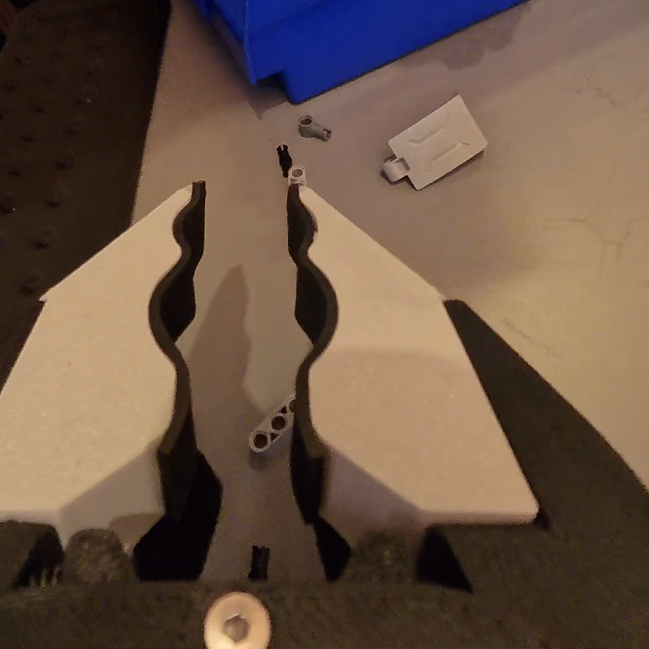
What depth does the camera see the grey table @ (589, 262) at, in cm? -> 21.2 centimeters
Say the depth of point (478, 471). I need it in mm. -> 74 millimeters
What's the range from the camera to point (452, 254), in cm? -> 21.9 centimeters
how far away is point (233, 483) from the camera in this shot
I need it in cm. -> 19.0 centimeters
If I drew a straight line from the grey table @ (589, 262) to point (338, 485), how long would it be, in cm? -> 17.0 centimeters
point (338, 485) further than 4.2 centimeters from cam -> yes
